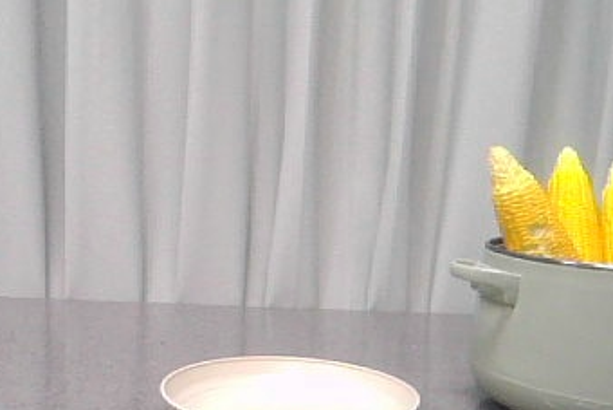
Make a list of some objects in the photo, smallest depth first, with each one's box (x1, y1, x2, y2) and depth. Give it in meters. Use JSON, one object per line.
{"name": "yellow corn cob", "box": [489, 146, 579, 260], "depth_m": 0.692}
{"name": "yellow corn cob", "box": [548, 146, 604, 262], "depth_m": 0.796}

